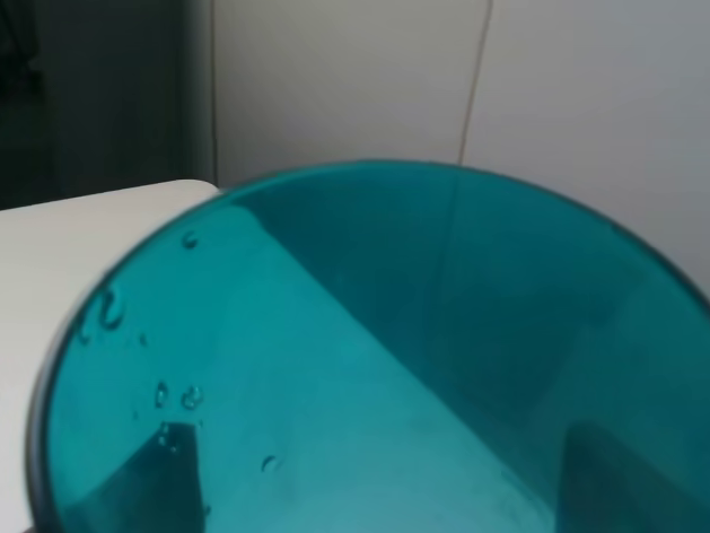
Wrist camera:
Question: depth from camera for the spot at pixel <665, 203>
Answer: 0.416 meters

Question: depth from camera for the spot at pixel <312, 105>
Answer: 0.646 meters

Question: Report the depth value at the spot at pixel <22, 328>.
Answer: 0.445 meters

